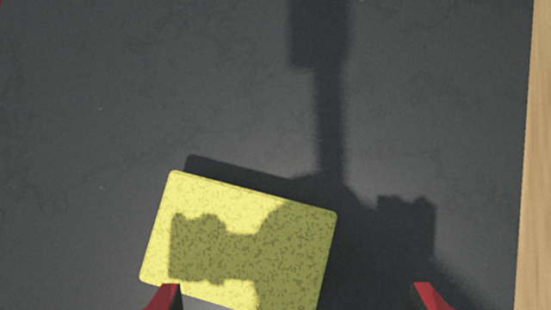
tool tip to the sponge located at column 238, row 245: 6 cm
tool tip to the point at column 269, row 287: 6 cm
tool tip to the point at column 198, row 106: 16 cm
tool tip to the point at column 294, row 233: 6 cm
